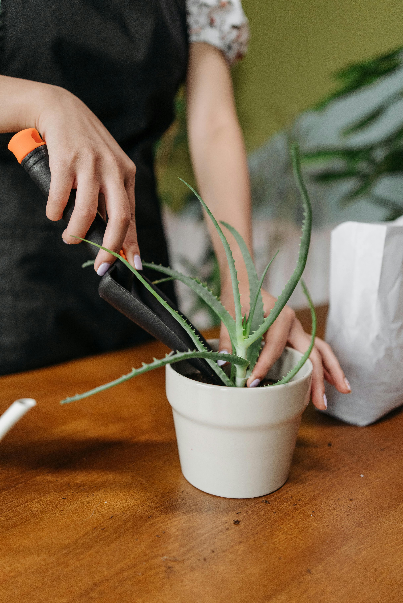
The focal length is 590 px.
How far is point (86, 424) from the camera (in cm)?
64.3
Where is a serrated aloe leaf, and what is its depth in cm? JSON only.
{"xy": [301, 249], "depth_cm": 47.1}
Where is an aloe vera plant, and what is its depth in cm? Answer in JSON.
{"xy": [240, 324], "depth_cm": 51.7}
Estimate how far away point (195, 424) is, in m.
0.513
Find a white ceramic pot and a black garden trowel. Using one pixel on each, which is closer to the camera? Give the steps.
White ceramic pot: pixel (238, 429), depth ≈ 49.5 cm
Black garden trowel: pixel (117, 272), depth ≈ 55.1 cm
Comparison: 49.5 < 55.1
Closer: white ceramic pot
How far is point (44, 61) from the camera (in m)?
0.807
